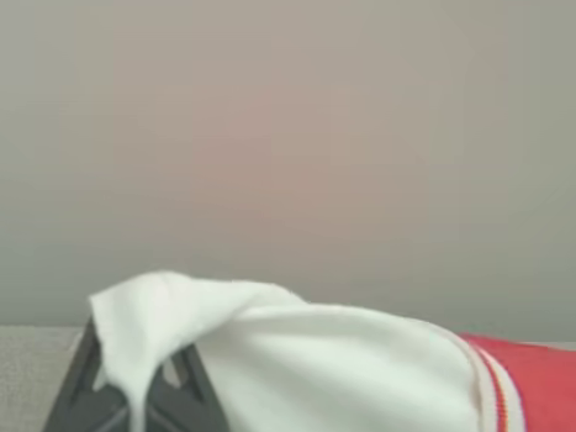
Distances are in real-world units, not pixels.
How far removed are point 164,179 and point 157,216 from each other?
0.134 ft

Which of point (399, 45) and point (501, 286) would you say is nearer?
point (399, 45)

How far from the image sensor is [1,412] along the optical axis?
274mm

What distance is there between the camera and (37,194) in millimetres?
517

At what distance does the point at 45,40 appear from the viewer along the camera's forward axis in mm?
452

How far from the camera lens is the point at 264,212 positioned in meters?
0.614

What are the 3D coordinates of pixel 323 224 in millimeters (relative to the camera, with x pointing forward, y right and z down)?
(646, 33, 9)

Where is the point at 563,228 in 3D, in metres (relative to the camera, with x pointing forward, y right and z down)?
(0.766, 0.292, 0.017)

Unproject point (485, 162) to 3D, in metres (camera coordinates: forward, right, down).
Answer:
(0.673, 0.186, -0.050)

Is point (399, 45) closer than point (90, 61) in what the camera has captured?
No

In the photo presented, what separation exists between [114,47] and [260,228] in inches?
9.28

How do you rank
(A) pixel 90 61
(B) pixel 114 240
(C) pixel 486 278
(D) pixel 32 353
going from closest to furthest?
1. (D) pixel 32 353
2. (A) pixel 90 61
3. (B) pixel 114 240
4. (C) pixel 486 278

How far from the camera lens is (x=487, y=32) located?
1.938ft

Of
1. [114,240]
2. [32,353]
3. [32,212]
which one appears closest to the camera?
[32,353]

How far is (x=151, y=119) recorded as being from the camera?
519 millimetres

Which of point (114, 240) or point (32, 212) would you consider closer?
point (32, 212)

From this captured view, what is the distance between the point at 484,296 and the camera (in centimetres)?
78.9

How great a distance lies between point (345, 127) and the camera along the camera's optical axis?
59.4cm

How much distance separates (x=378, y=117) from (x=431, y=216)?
0.143m

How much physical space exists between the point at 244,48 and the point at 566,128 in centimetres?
34.5

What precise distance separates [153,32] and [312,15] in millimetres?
129

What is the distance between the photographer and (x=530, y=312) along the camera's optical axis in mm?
836

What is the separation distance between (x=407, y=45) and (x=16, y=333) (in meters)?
0.406
